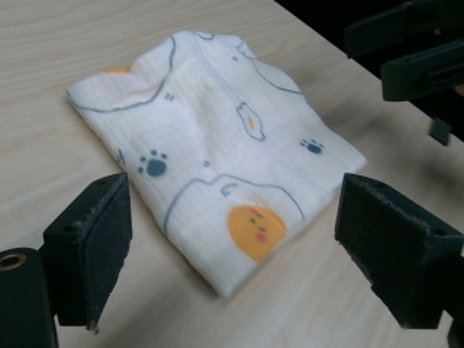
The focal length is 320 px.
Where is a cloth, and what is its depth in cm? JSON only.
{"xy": [231, 155], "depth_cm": 18.1}
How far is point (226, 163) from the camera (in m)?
0.178
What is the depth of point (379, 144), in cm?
27.4
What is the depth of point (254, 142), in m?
0.195
